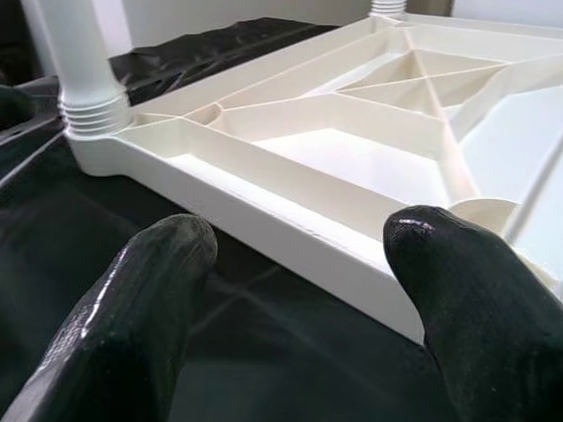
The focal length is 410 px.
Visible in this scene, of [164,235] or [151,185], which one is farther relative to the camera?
[151,185]

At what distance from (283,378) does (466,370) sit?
0.10m

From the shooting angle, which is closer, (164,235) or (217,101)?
(164,235)

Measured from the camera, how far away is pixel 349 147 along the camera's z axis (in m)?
0.29

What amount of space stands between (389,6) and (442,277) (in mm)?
536

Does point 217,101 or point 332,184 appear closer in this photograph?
point 332,184

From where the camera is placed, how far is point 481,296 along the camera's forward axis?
67mm

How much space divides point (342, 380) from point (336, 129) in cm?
20.8

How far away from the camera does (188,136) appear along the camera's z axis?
28.4 cm

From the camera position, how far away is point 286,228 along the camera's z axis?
0.617 ft

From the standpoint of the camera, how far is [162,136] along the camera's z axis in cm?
28.0

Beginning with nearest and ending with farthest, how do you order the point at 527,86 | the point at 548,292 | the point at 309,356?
1. the point at 548,292
2. the point at 309,356
3. the point at 527,86

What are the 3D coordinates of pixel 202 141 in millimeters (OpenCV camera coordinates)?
(-54, -48, 275)

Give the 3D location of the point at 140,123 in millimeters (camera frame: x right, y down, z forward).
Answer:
(-102, -64, 289)

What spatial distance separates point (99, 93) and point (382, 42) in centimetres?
36.3

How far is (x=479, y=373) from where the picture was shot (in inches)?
2.61

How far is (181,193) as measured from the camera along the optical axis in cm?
23.6

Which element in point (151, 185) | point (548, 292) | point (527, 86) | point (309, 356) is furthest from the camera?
point (527, 86)

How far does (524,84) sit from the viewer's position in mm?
383

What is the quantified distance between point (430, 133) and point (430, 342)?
221 millimetres

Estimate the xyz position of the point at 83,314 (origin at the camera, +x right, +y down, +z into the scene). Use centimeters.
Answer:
(-3.1, 1.6, 6.3)

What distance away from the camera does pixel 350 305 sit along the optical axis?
18.8 cm

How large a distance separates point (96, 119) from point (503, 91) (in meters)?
0.34
